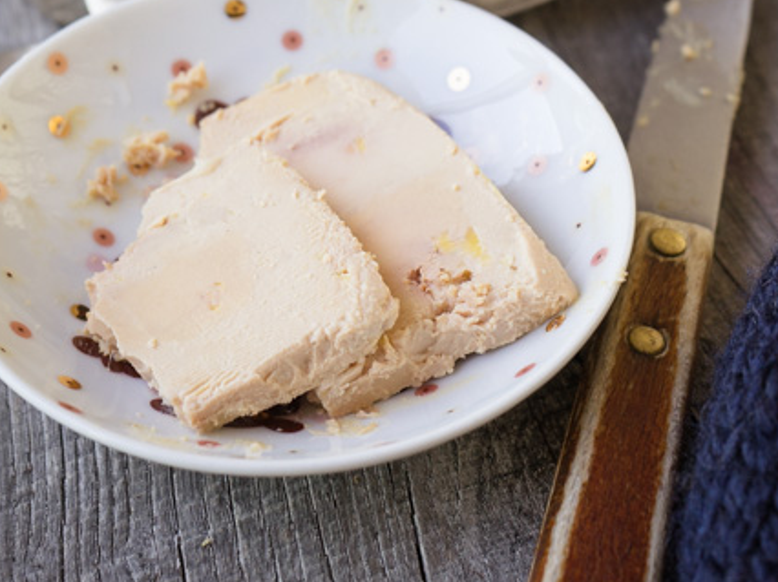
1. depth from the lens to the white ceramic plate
Somewhere near 36.8 cm.
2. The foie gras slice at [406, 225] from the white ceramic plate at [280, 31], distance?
approx 5.4 cm
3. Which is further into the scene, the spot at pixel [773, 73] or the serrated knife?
The spot at pixel [773, 73] is the farther one.
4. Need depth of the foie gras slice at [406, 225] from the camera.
33.2 cm, roughly.
